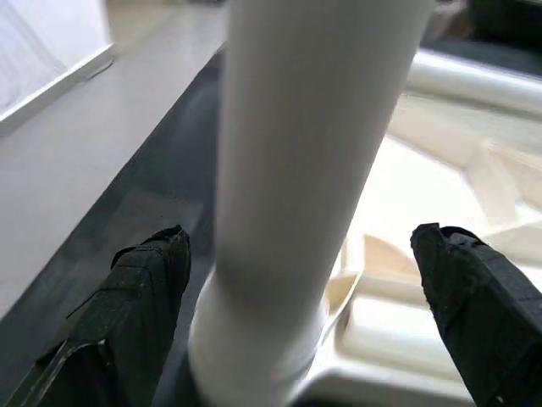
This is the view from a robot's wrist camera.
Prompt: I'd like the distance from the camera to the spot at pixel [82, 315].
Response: ~2.5 in.

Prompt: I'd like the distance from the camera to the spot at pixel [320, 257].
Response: ~3.4 in.

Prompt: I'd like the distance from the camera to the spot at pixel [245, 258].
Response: ~3.5 in.

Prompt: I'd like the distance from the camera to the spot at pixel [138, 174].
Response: ~10.0 in.

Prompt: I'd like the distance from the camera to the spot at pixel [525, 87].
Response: ~10.8 in.

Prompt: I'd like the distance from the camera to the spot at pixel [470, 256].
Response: ~3.1 in.

